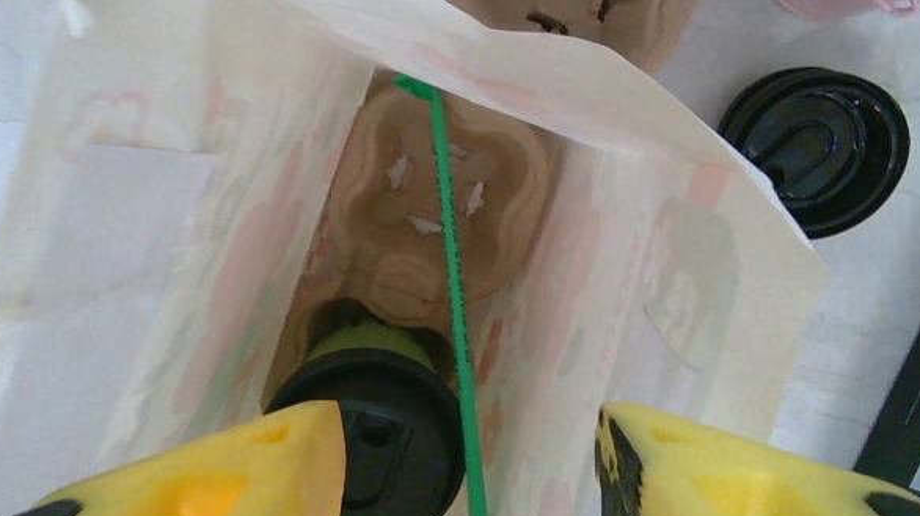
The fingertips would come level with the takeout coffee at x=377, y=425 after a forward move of 11 cm.
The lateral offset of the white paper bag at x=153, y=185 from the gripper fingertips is 6 cm to the left.
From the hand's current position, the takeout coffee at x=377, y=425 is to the left.
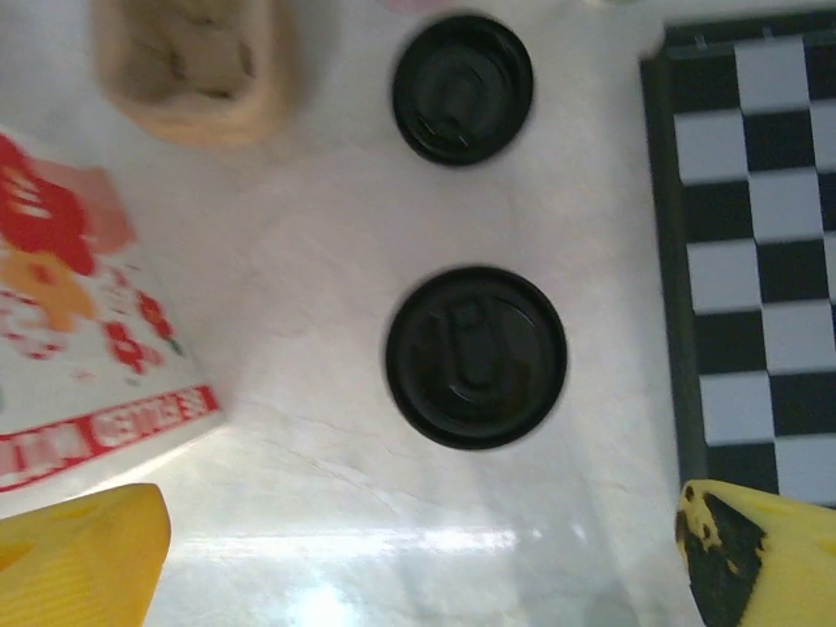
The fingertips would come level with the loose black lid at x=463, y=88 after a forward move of 29 cm.
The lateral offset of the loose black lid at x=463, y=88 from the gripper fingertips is 3 cm to the right.
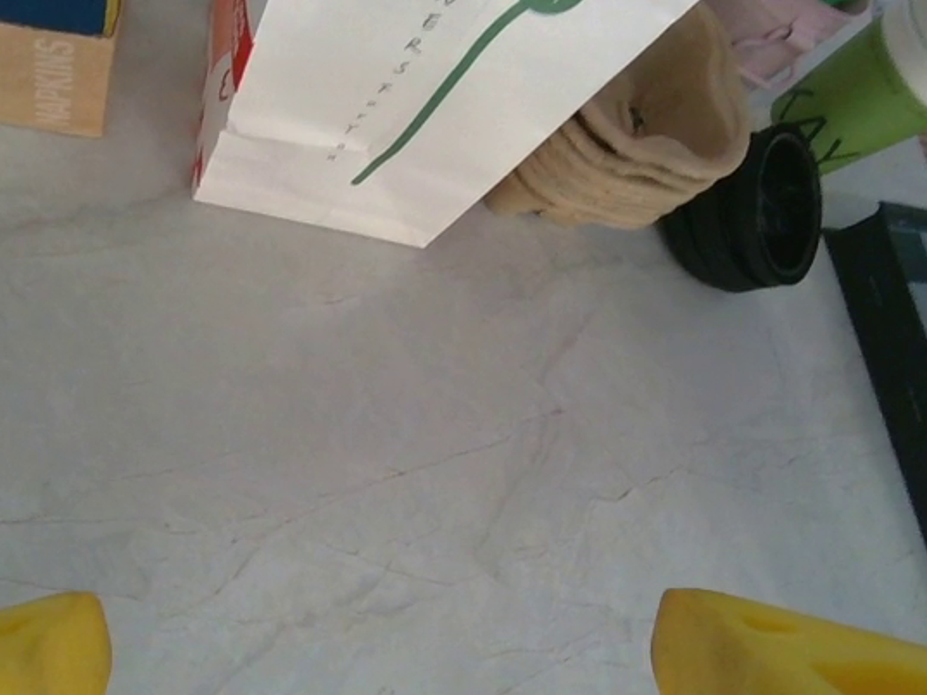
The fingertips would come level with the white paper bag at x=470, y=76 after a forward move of 17 cm.
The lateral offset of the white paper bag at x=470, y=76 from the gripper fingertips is 3 cm to the right.
